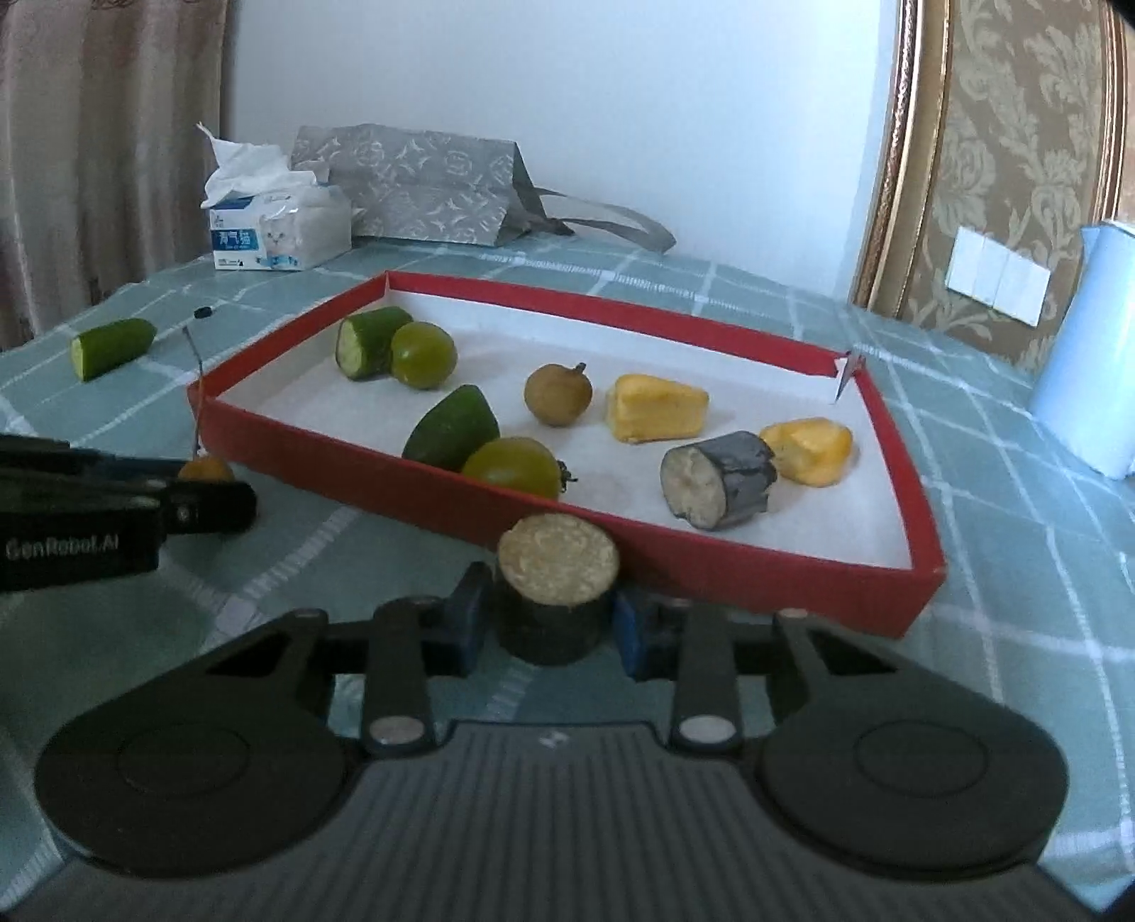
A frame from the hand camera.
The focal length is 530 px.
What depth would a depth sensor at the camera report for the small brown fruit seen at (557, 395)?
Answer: Approx. 24.2 cm.
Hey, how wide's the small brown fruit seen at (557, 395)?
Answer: Approx. 3.2 cm.
